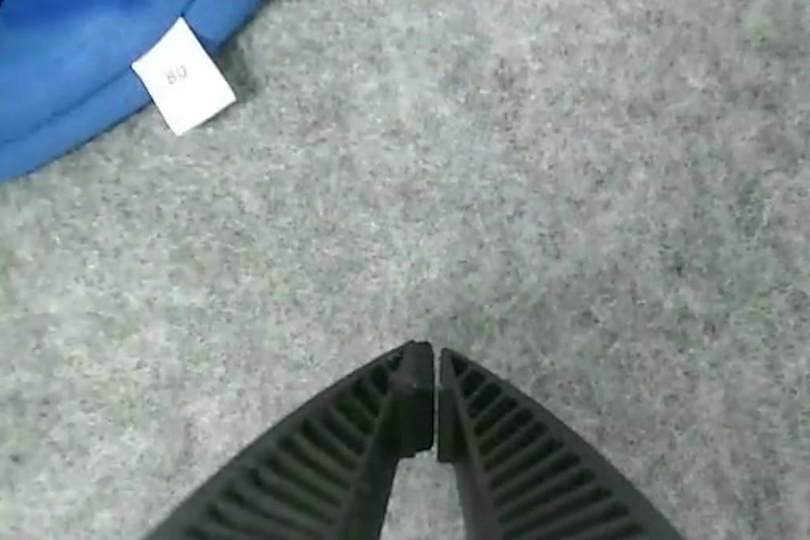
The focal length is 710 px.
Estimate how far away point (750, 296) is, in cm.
13.8
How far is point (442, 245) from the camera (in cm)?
14.0
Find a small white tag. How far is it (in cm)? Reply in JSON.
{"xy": [189, 91], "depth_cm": 13.6}
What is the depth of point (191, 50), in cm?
13.5
